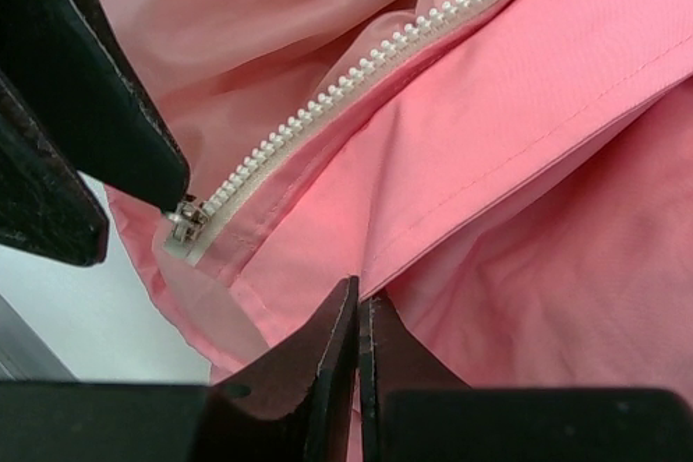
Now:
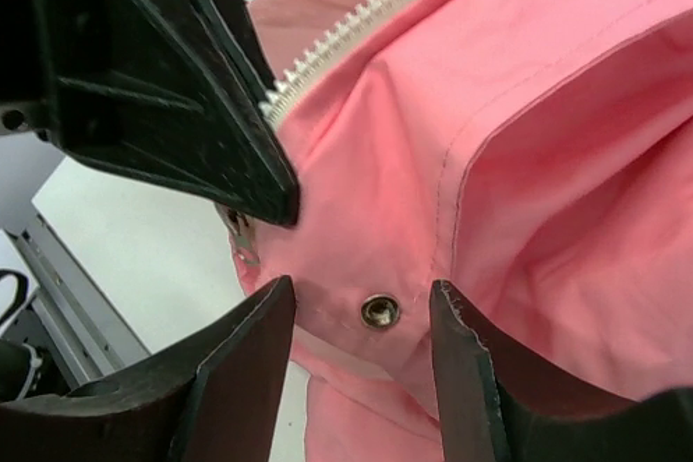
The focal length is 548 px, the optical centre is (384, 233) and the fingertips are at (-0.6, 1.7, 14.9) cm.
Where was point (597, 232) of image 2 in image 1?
[558, 231]
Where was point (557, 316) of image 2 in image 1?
[514, 323]
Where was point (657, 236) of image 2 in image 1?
[625, 251]
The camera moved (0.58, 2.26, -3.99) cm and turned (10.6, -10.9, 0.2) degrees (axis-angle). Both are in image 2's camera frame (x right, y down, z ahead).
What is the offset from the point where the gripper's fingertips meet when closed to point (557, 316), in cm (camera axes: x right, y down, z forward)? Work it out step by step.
Match in image 1: (514, 323)
Lens distortion: small
With the camera's turn undone = (514, 323) rotated by (-10.6, 10.9, -0.2) degrees = (642, 442)
Disparity in y = 442 - 316 = 126 px
Pixels from centre = 442 - 233 = 209 px
Depth = (focal length * move down - pixels from centre * move ahead) / disparity = (548 * 2.26 - 209 * (-3.99)) / 126 = (1238.48 - (-833.91)) / 126 = 2072.39 / 126 = 16.4 cm
Right of the camera = (x - centre x) * depth / focal length = (557 - 384) * 16.4 / 548 = 5.2 cm
Down from the camera = (y - centre y) * depth / focal length = (316 - 233) * 16.4 / 548 = 2.5 cm
Offset = (right, down, depth) - fingertips = (5.2, 2.5, 16.4) - (-0.6, 1.7, 14.9) = (5.8, 0.8, 1.5) cm
Between the fingers? no
